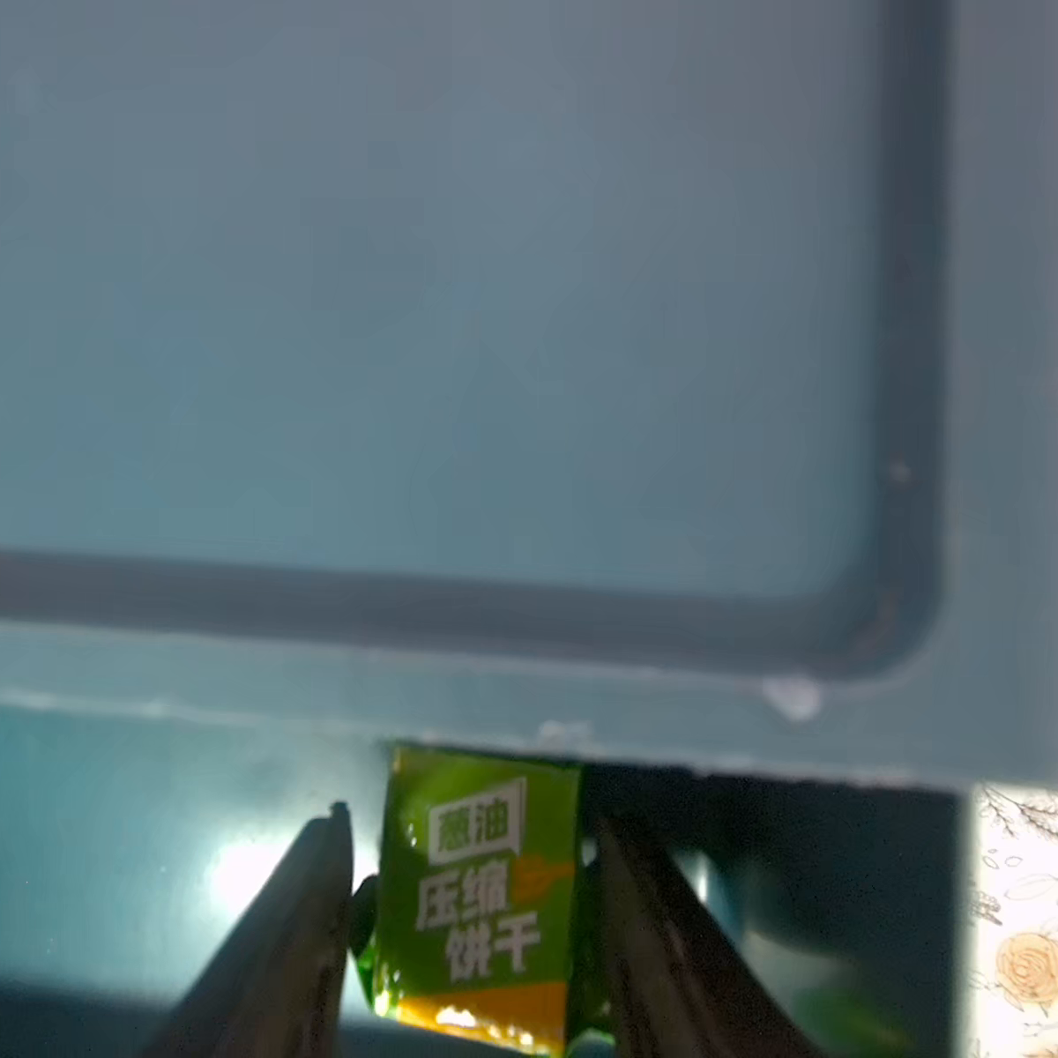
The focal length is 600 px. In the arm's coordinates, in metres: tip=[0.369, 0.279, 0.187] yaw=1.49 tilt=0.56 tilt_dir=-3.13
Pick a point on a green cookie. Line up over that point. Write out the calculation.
Green cookie: pixel (476, 890)
Where the gripper would land: (472, 858)
Error right in the picture: about 0.001 m
Error up in the picture: about 0.000 m
Picture right, in the arm's axes = (cos(yaw), sin(yaw)) = (cos(1.49), sin(1.49)) = (0.081, 0.997)
Picture up, in the arm's axes = (-sin(yaw), cos(yaw)) = (-0.997, 0.081)
Move = error right * picture right + error up * picture up = 0.001 * (0.081, 0.997) + 0.000 * (-0.997, 0.081) = (0.000, 0.001) m
New position = tip + move = (0.369, 0.279) + (0.000, 0.001) = (0.369, 0.280) m
Length of the move = sqrt(0.000^2 + 0.001^2) = 0.001 m
Lined up to begin with (within 0.02 m)? 0.001 < 0.02, so yes
